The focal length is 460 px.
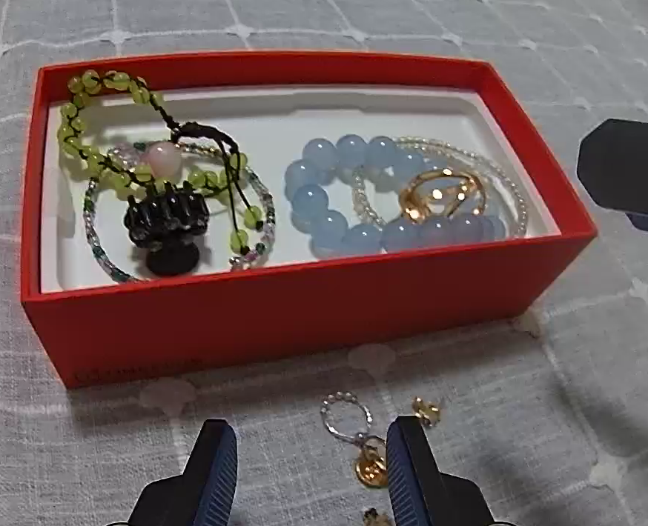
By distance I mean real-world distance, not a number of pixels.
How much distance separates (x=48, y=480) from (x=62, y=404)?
0.027 m

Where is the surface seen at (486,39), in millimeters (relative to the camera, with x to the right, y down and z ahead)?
(118, -164, 361)

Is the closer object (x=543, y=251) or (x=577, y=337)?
(x=543, y=251)

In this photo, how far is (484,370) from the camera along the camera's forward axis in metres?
0.195

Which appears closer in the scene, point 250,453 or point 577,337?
point 250,453

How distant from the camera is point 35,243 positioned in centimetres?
13.3

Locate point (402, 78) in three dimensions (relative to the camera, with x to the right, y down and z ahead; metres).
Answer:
(0.032, -0.075, 0.209)

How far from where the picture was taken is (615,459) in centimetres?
17.9

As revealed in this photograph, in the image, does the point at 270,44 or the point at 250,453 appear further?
the point at 270,44

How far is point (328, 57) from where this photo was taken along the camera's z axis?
0.193m

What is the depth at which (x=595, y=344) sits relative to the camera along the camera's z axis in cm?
21.1

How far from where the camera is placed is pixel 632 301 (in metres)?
0.231

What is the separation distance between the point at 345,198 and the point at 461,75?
8.7cm

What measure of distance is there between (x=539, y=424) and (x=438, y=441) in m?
0.042

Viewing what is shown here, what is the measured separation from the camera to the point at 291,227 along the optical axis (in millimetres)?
170

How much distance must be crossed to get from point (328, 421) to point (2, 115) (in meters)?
0.204

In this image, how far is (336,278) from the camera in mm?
145

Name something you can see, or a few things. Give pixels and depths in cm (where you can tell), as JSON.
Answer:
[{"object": "pearl strand", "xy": [510, 187]}, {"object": "ring", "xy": [345, 416]}, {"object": "green bracelet", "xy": [73, 121]}, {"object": "red box", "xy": [310, 305], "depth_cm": 15.4}, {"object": "stud", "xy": [426, 413]}, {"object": "black clip", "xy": [165, 224], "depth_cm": 14.3}]
